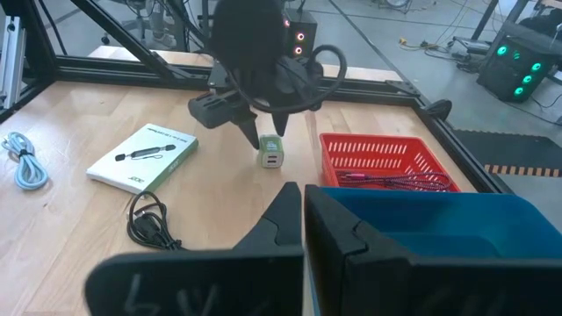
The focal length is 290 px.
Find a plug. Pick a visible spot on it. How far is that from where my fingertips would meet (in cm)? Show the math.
Where the fingertips would meet: at (308, 205), depth ~ 10.9 cm
Plug: at (270, 151), depth ~ 40.2 cm
Forward = object depth - fingertip depth = 40.2 - 10.9 = 29.3 cm
Right of the fingertips ~ -2.6 cm
Down from the fingertips ~ -2.6 cm
Total distance = sqrt(forward**2 + right**2 + down**2) = sqrt(29.3**2 + (-2.6)**2 + (-2.6)**2) = 29.5 cm
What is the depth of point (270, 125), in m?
0.49
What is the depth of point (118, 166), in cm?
35.9
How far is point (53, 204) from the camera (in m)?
0.32
